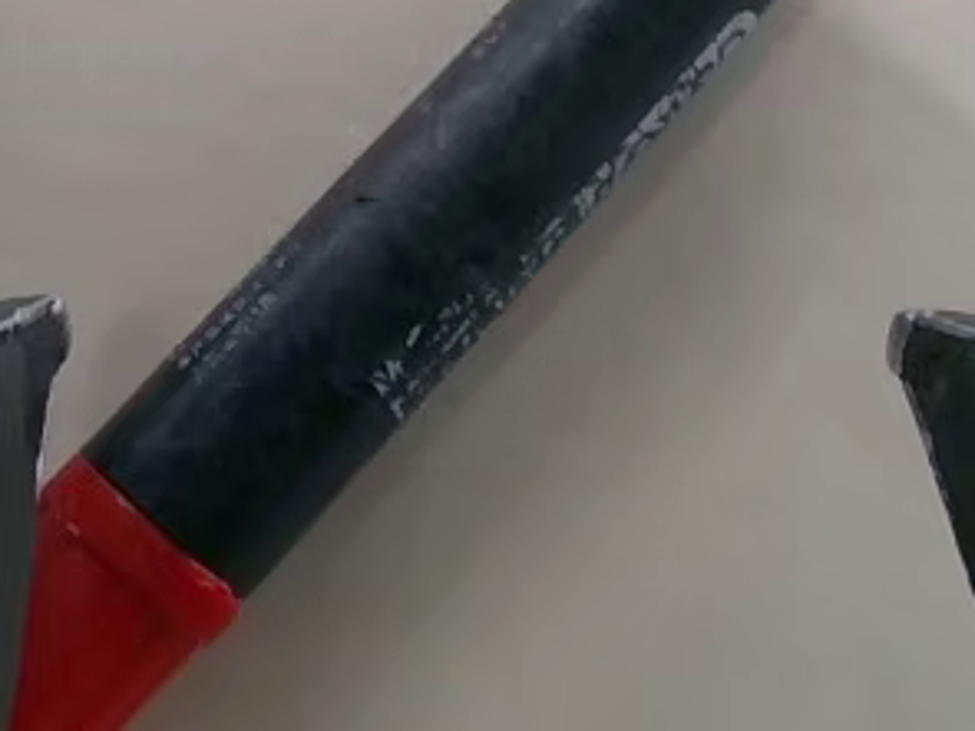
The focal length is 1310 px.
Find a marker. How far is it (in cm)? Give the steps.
Location: (170, 517)
Edge pixels: (300, 223), (449, 365)
Size in the image = sqrt((449 - 300)^2 + (365 - 223)^2) = 206 px
True size: about 1.8 cm
Depth = focal length * true size / size in the image = 1310 * 1.8 / 206 = 11.4 cm
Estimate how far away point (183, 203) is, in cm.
12.6
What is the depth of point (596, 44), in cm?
12.1
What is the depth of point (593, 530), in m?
0.12
